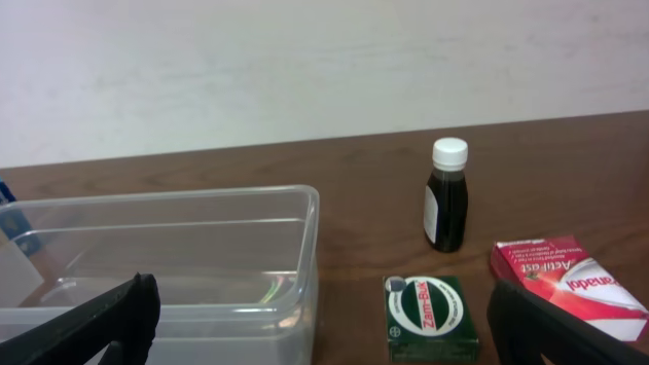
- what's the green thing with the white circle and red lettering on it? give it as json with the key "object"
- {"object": "zam-buk box"}
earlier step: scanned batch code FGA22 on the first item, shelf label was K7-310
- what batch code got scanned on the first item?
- FGA22
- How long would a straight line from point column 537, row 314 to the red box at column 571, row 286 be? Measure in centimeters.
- 22.7 cm or so.
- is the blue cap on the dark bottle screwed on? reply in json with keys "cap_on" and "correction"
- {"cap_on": true, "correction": "the cap is white, not blue"}
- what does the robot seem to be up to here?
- it looks like it's sorting the items on the table into the clear plastic bin.
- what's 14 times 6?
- 84
